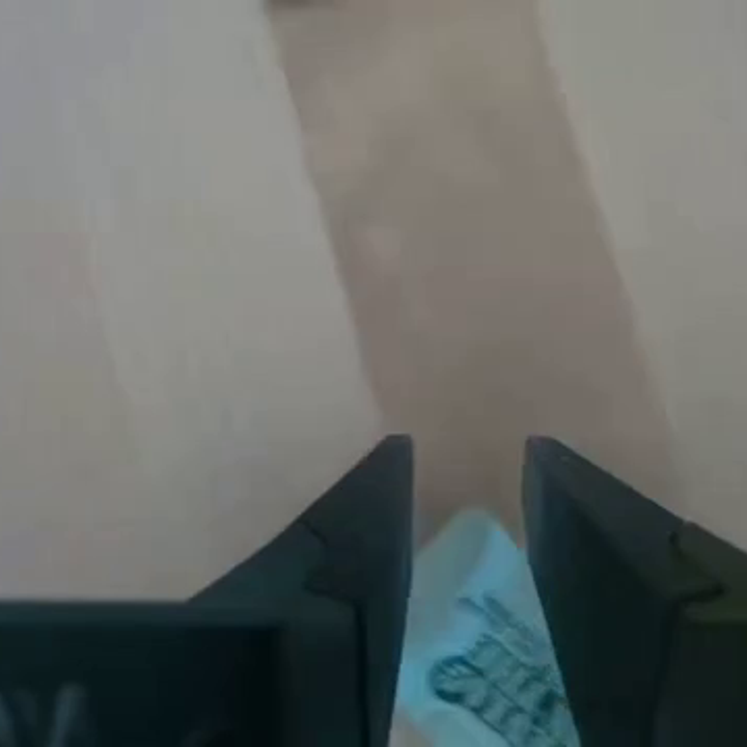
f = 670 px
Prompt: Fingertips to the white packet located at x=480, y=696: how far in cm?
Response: 3.5 centimetres

